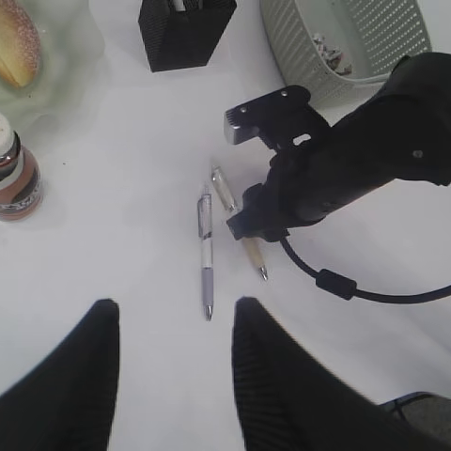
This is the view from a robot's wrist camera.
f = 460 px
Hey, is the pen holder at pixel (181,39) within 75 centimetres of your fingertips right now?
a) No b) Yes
b

